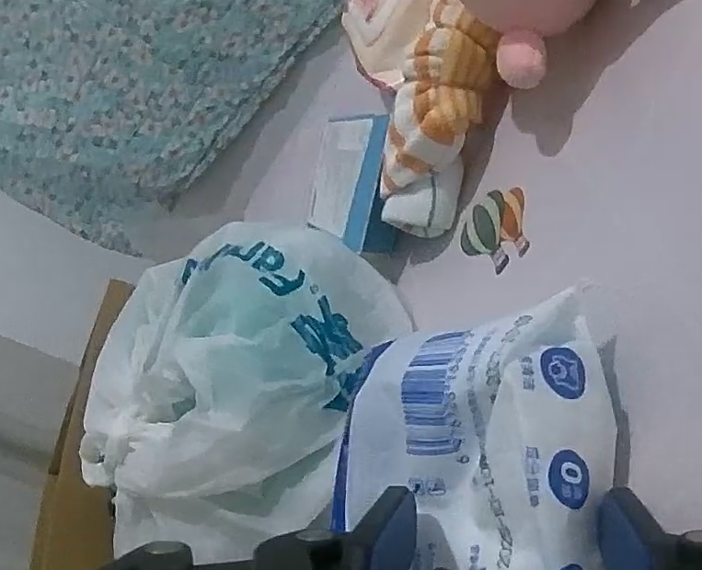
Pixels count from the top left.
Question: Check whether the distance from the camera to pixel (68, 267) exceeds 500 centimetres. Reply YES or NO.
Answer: NO

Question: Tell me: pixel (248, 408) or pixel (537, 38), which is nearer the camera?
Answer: pixel (537, 38)

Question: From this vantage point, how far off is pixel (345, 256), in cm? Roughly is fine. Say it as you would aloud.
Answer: thirty-three centimetres

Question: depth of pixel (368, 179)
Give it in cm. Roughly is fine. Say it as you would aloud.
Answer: thirty-five centimetres

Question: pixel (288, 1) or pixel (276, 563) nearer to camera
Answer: pixel (276, 563)

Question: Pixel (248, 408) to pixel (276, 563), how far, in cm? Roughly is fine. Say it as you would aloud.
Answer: twenty-one centimetres

